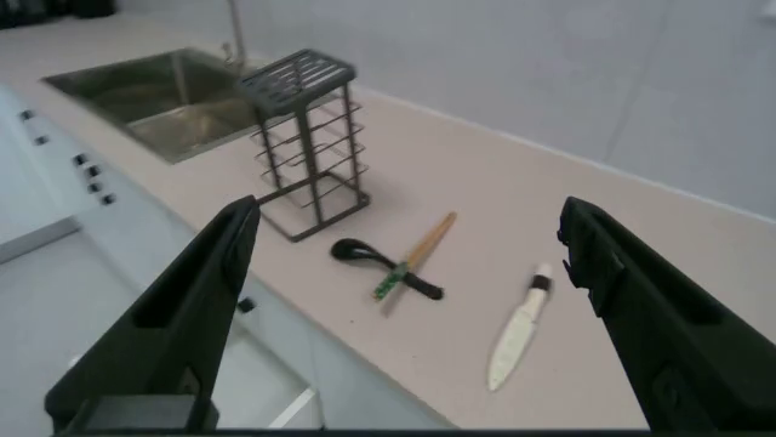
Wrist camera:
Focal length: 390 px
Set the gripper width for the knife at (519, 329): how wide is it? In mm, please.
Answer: It's about 31 mm across.
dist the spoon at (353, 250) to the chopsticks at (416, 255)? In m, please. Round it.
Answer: Around 0.08 m.
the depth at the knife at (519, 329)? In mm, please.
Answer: Maybe 446 mm.
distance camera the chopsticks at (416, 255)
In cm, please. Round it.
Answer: The chopsticks at (416, 255) sits about 53 cm away.
